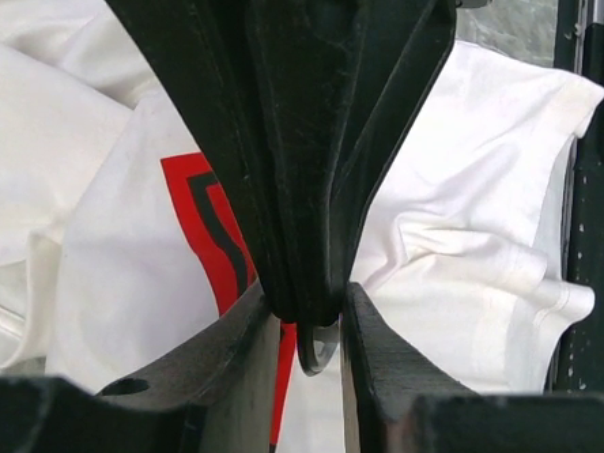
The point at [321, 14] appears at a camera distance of 70 mm.
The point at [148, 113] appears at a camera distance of 239 mm.
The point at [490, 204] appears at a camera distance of 360 mm.
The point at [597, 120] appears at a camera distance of 390 mm.
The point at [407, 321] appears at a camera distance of 333 mm.
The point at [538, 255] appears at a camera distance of 320 mm.
